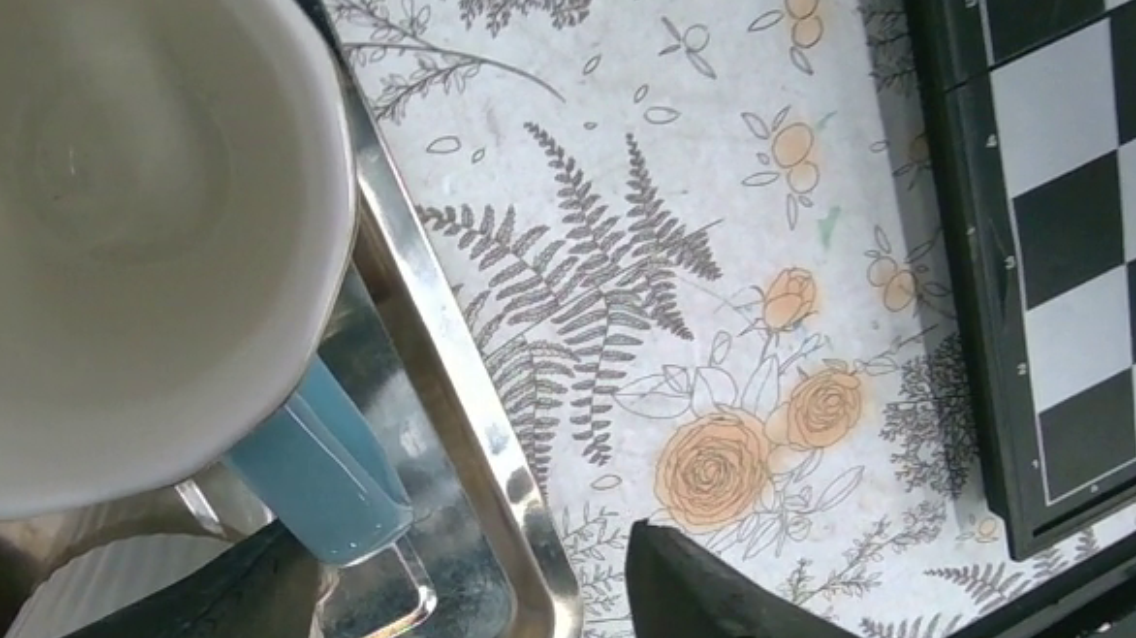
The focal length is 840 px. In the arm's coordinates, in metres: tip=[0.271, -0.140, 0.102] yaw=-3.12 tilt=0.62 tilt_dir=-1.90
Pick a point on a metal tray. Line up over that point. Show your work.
Metal tray: at (444, 353)
Where the gripper would land: (401, 415)
Error right in the image ≈ 0.011 m
Error up in the image ≈ 0.018 m
Image right, in the arm's axes = (cos(yaw), sin(yaw)) = (cos(-3.12), sin(-3.12)) = (-1.000, -0.022)
Image up, in the arm's axes = (-sin(yaw), cos(yaw)) = (0.022, -1.000)
Move = error right * image right + error up * image up = 0.011 * (-1.000, -0.022) + 0.018 * (0.022, -1.000) = (-0.011, -0.018) m
Goal = tip + move = (0.271, -0.140) + (-0.011, -0.018) = (0.260, -0.158) m
Distance to move = sqrt((-0.011)^2 + (-0.018)^2) = 0.021 m
Already lined up (within 0.02 m)? 0.021 >= 0.02, so no
